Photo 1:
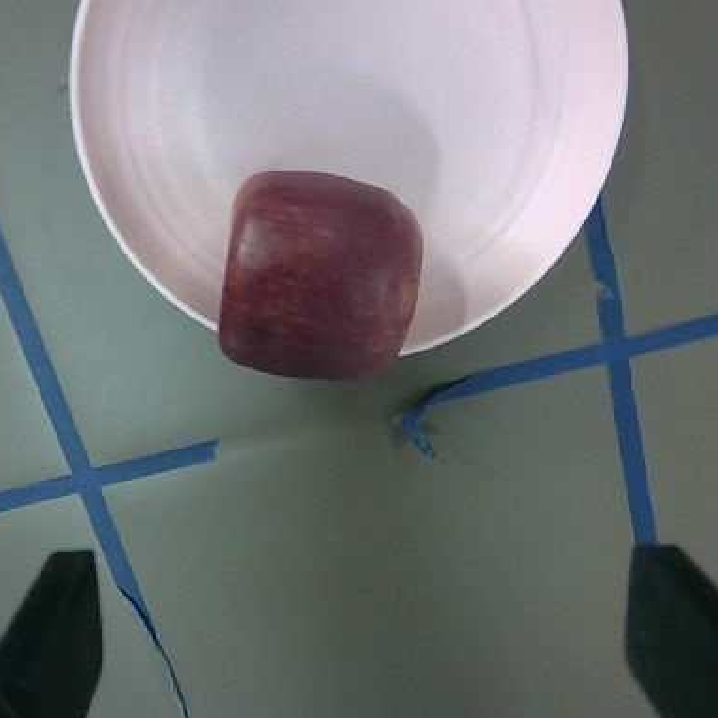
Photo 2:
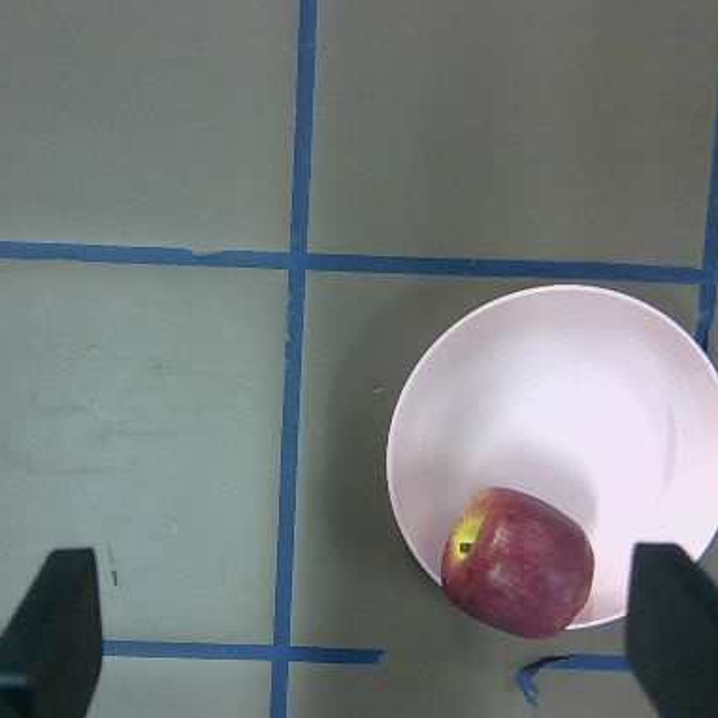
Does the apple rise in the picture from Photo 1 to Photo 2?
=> no
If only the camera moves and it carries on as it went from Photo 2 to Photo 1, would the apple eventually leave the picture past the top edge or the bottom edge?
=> the top edge
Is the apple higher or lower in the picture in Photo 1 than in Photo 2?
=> higher
